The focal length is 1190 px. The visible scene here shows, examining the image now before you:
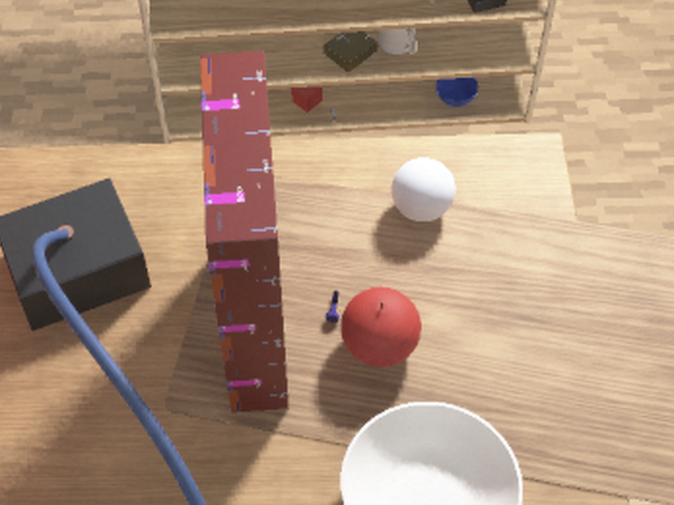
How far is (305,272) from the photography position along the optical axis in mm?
1241

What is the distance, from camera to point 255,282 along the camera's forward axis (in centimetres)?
96.5

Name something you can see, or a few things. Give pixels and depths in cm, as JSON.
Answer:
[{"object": "bowl", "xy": [432, 486], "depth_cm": 110.4}, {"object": "ball", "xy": [422, 189], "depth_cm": 122.8}, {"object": "box", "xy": [243, 228], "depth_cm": 92.2}]

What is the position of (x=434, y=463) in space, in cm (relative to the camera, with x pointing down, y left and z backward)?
(19.6, -8.9, -111.7)

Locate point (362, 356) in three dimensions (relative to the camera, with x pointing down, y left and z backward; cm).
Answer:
(9.9, -2.4, -114.1)

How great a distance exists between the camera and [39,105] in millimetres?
2605

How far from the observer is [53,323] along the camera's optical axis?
1.204 m

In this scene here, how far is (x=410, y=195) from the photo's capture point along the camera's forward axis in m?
1.232

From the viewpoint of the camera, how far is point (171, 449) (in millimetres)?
908

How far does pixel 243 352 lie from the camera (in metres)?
1.056

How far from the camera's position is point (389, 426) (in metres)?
1.109
